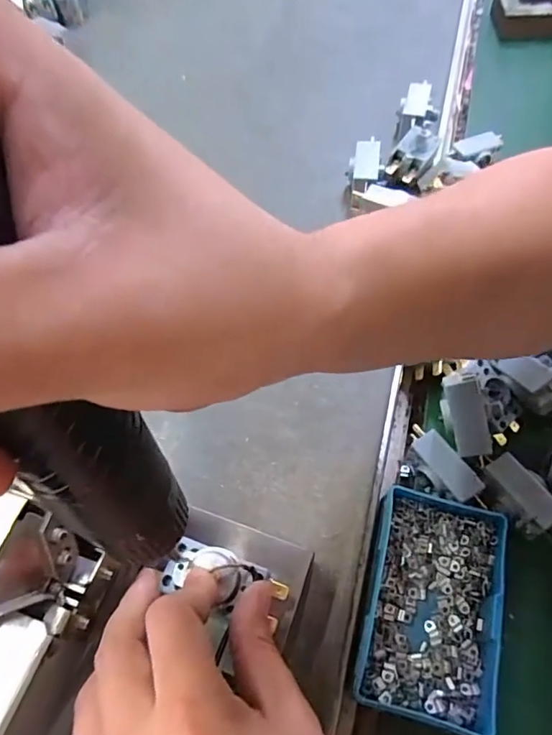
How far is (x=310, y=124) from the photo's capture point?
1.528ft

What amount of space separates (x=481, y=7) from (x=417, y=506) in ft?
2.177

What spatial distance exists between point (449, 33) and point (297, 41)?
15.7 cm

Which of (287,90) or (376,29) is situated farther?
(376,29)

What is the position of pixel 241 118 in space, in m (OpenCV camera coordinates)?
(-0.031, -0.225, 0.477)

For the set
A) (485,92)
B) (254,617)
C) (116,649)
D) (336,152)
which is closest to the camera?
(116,649)

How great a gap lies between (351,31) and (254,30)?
0.099 m

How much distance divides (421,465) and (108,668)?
20.9cm

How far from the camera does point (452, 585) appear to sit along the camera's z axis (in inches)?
11.25

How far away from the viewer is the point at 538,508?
0.949ft

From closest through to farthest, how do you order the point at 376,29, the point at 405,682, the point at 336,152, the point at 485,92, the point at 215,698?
the point at 215,698
the point at 405,682
the point at 336,152
the point at 376,29
the point at 485,92

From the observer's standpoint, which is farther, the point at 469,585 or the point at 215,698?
the point at 469,585

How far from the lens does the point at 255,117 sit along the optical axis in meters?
0.477

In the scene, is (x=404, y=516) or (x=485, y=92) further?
(x=485, y=92)

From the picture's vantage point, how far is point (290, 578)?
0.249m

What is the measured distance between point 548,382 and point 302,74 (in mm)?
373

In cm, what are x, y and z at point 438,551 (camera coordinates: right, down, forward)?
(9.6, 11.1, 29.5)

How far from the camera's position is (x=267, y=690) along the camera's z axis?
18.0 centimetres

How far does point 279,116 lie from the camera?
1.559 ft

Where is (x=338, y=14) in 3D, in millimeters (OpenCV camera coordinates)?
(66, -367, 552)

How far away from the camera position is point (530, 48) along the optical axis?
591 mm

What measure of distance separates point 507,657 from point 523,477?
0.102 metres

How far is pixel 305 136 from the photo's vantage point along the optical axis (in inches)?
18.06
